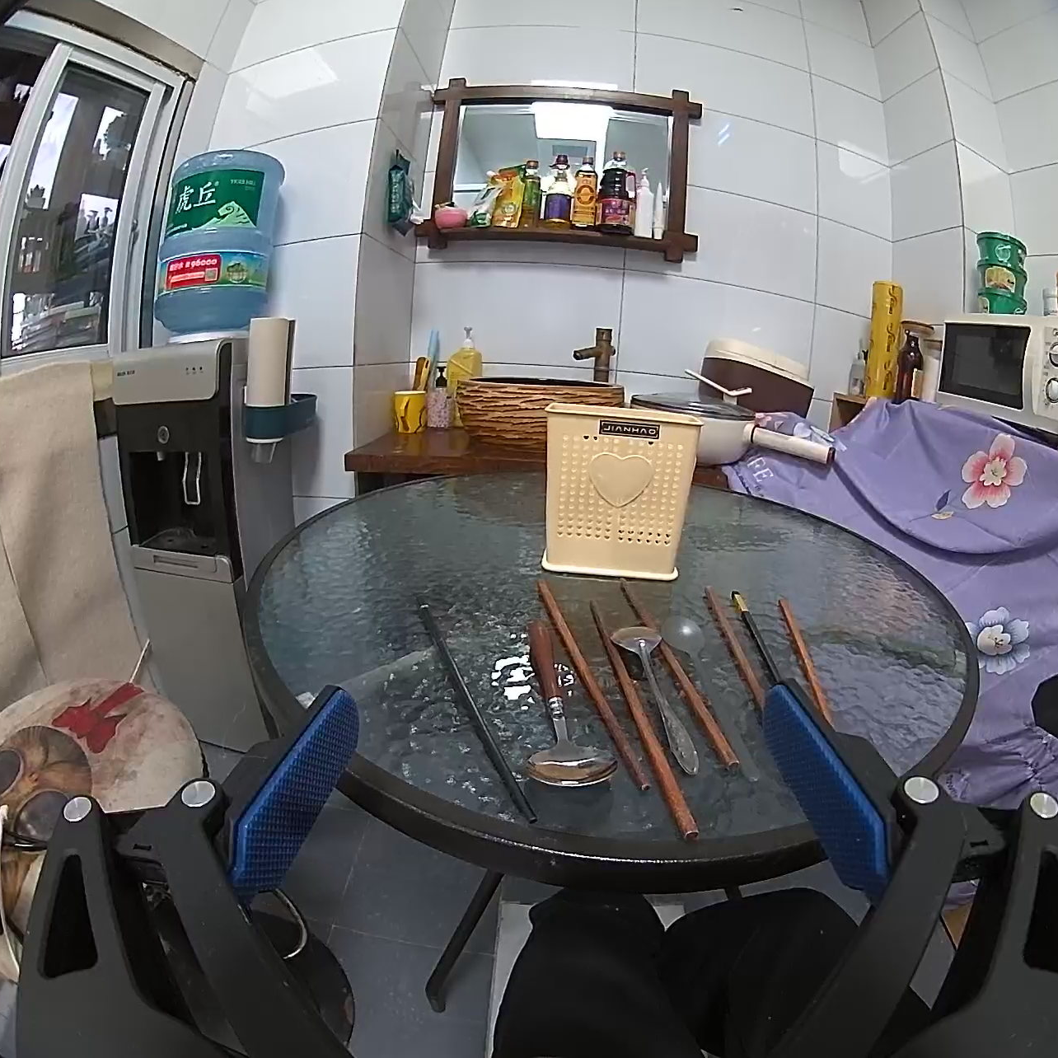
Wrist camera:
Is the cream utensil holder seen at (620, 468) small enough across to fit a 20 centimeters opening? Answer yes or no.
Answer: yes
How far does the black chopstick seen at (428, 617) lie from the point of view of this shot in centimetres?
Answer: 39.3 centimeters
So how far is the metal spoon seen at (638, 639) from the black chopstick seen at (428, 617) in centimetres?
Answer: 16.6 centimeters
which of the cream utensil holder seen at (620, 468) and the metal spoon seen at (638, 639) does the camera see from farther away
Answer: the cream utensil holder
